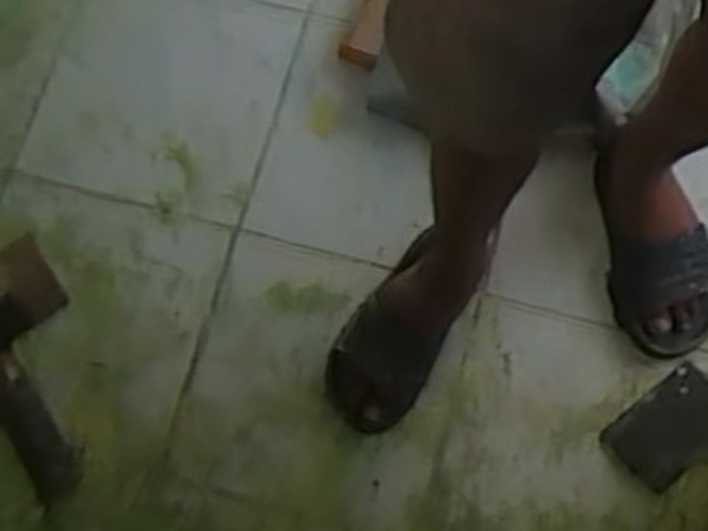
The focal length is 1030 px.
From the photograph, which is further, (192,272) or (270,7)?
(270,7)

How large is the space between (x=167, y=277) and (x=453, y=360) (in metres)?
0.358

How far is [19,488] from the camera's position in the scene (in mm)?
1244

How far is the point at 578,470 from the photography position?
3.790 ft

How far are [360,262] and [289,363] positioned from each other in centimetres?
15.2

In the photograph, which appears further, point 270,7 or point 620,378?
point 270,7

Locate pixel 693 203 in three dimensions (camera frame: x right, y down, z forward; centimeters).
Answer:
(39.4, -7.1, 120.0)

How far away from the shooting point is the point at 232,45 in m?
1.356

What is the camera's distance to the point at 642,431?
117.0 centimetres

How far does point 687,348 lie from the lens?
1180 mm

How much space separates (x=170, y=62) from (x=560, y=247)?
21.89 inches

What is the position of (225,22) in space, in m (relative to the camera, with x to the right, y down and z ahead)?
(-0.169, -0.320, 1.359)

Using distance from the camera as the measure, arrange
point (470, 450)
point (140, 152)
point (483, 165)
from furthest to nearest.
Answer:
point (140, 152)
point (470, 450)
point (483, 165)

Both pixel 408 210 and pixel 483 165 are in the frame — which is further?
pixel 408 210

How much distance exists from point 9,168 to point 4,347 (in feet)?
0.765

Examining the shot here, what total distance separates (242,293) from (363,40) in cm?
36.4

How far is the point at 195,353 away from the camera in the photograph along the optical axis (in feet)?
3.987

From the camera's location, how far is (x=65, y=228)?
1286 millimetres

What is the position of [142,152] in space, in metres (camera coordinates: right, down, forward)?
(-0.271, -0.145, 1.320)

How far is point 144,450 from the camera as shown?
1.171 m

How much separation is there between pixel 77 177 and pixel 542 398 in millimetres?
637

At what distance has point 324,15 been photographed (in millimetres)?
1365

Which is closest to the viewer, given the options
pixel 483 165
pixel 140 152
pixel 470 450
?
pixel 483 165
